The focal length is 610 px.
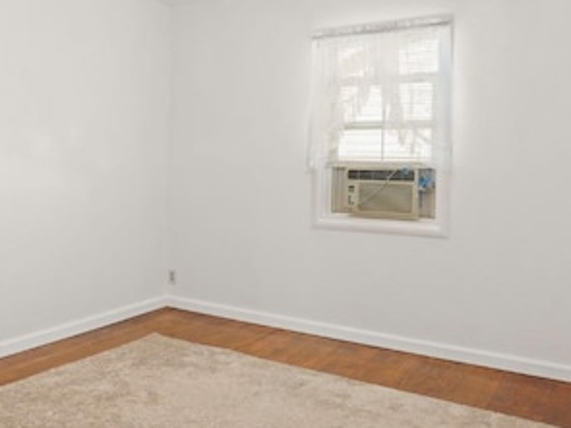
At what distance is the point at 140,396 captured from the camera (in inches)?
131

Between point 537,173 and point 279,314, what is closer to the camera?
point 537,173

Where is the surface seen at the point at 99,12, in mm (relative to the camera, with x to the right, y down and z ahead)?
(-1420, -1542, 4397)

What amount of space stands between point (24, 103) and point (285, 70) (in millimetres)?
2009

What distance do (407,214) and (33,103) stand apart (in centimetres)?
270

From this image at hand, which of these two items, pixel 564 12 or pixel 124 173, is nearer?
pixel 564 12

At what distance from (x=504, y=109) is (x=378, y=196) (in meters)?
1.02

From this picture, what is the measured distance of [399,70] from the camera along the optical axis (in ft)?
14.3

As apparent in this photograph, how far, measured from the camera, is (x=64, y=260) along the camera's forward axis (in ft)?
14.0

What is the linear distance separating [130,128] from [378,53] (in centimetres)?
200

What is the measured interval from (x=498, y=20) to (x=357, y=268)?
190 cm

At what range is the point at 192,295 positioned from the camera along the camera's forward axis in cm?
528

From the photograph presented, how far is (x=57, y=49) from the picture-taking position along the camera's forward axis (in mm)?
4031

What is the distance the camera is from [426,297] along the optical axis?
14.4ft

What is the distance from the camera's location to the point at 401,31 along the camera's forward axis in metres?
4.32

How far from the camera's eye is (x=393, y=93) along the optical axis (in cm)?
440

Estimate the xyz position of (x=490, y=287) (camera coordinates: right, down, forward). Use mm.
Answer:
(1254, 442, 4222)

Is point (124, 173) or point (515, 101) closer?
point (515, 101)

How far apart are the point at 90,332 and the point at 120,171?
1.26 metres

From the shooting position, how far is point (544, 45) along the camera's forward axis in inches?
156

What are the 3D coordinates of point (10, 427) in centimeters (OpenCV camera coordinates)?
(-130, 100, 281)
